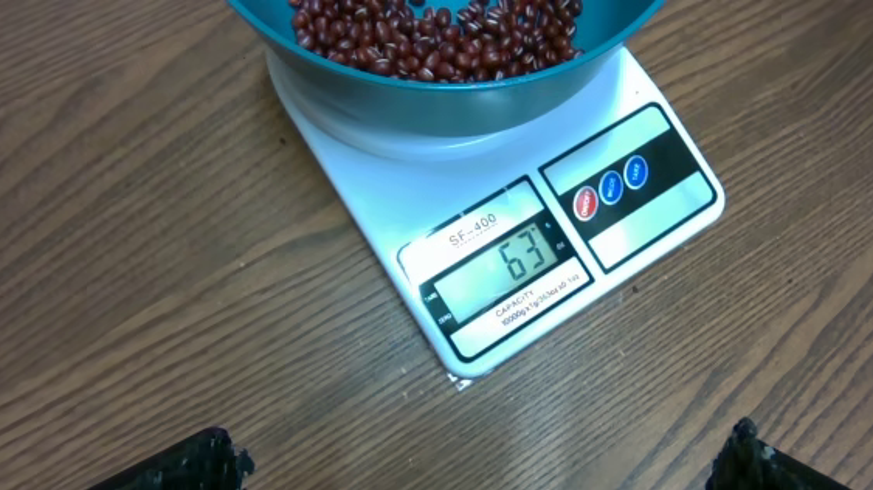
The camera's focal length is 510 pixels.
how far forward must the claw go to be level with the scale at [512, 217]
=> 139 millimetres.
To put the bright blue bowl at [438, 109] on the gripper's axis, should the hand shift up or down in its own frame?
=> Up.
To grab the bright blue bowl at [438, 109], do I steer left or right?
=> Left.
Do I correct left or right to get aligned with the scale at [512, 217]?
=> Right.
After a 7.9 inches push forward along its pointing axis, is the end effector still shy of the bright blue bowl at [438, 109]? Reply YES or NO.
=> NO.
